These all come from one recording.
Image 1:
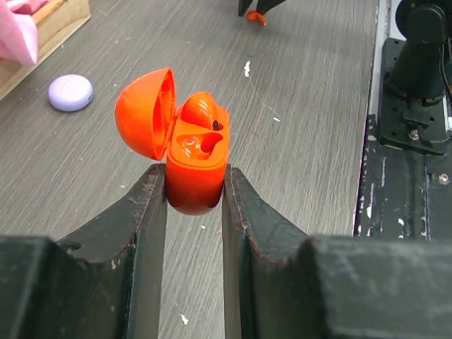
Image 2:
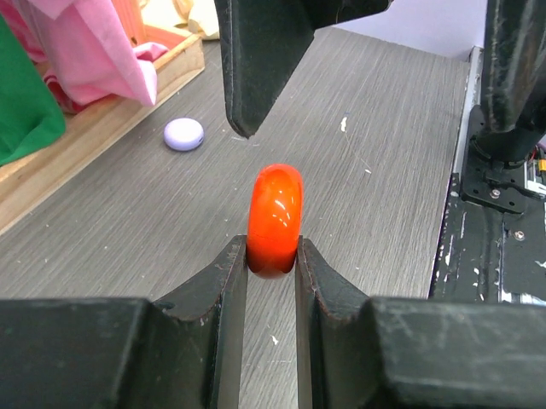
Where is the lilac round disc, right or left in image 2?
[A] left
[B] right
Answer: [A]
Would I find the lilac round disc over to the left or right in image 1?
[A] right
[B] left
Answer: [B]
